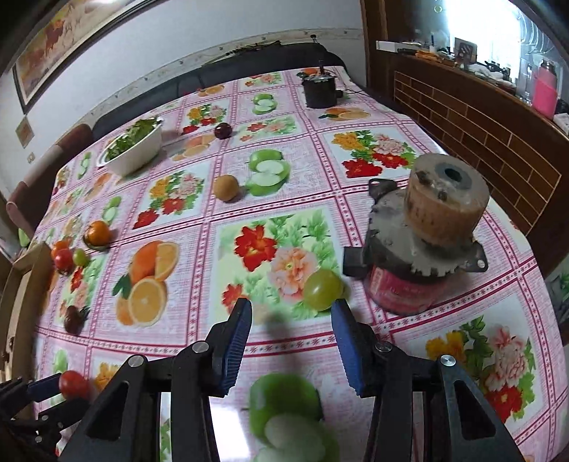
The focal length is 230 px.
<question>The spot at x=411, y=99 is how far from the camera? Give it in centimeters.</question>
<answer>~81.8 centimeters</answer>
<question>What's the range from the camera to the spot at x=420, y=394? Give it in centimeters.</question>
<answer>~8.3 centimeters</answer>
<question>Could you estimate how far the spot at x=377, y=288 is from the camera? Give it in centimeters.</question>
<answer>~11.3 centimeters</answer>
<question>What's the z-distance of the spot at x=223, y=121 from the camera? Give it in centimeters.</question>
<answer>~38.3 centimeters</answer>
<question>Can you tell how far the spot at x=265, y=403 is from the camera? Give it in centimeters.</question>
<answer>~9.7 centimeters</answer>
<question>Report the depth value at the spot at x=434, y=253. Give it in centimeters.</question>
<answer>~8.2 centimeters</answer>
